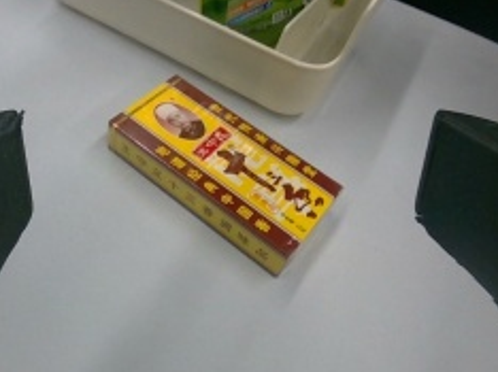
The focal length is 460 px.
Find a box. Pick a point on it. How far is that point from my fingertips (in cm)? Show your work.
Where the fingertips would meet: at (215, 137), depth ≈ 10.8 cm
Box: at (224, 175), depth ≈ 24.3 cm
Ahead = object depth - fingertip depth = 24.3 - 10.8 = 13.5 cm
Right of the fingertips ≈ 1.1 cm
Down from the fingertips ≈ 1.4 cm
Total distance = √(ahead² + right² + down²) = √(13.5² + 1.1² + 1.4²) = 13.6 cm
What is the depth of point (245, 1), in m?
0.292
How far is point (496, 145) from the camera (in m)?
0.070
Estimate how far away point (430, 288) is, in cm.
24.6
